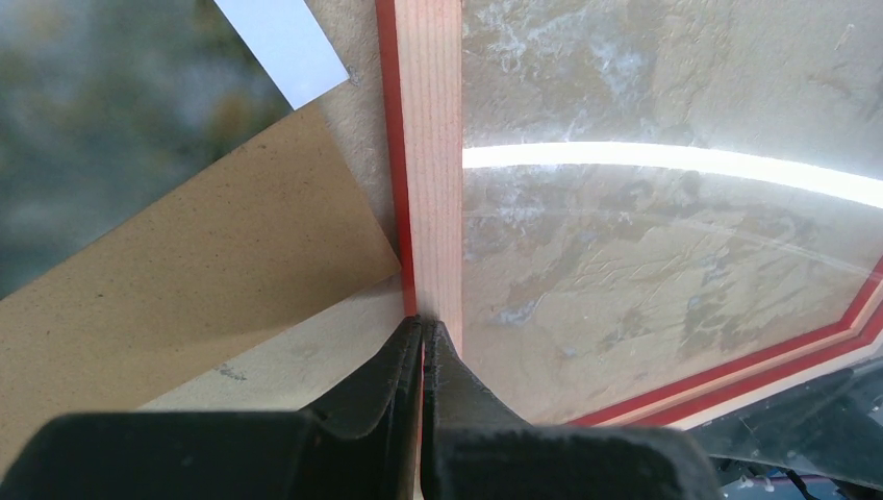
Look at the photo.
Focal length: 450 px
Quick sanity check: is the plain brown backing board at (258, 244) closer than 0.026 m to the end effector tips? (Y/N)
N

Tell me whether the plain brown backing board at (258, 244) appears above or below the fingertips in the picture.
above

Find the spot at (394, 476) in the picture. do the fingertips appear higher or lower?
higher

